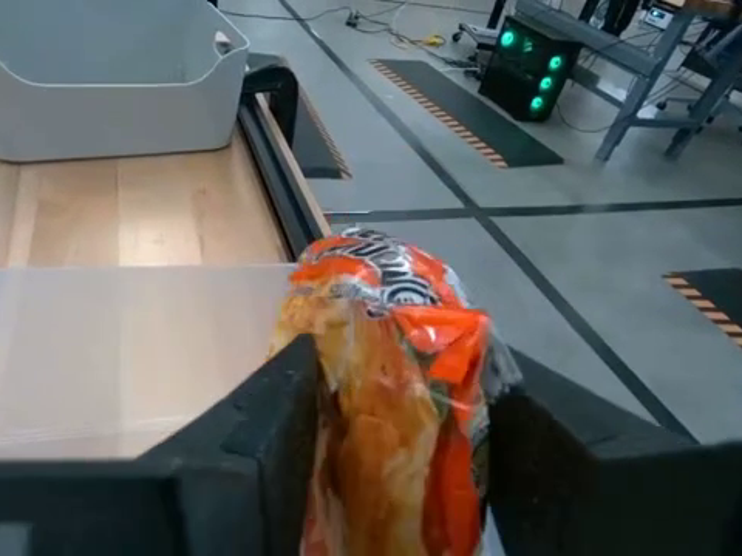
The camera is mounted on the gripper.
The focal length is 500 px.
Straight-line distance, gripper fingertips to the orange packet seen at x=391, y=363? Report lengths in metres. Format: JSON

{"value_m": 0.027}

